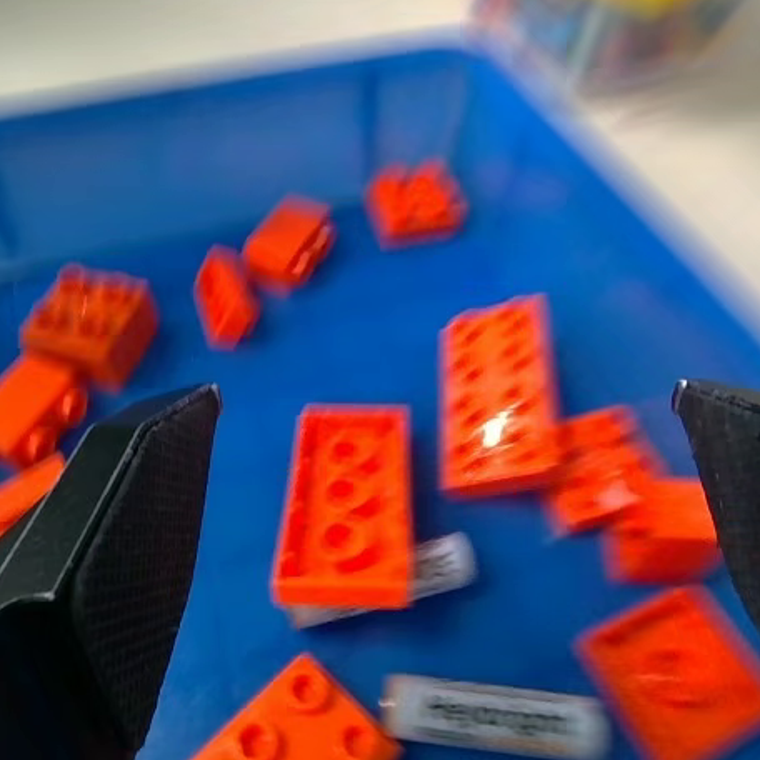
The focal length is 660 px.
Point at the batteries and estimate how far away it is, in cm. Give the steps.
Location: (495, 715)
Endpoints: (380, 703), (610, 733)
Size in the image = sqrt((610 - 380)**2 + (733 - 703)**2) = 232 px
True size ~ 5.3 cm
Depth = focal length * true size / size in the image = 660 * 5.3 / 232 = 15.1 cm
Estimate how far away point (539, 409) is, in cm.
18.8
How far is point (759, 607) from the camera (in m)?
0.08
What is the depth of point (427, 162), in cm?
26.9
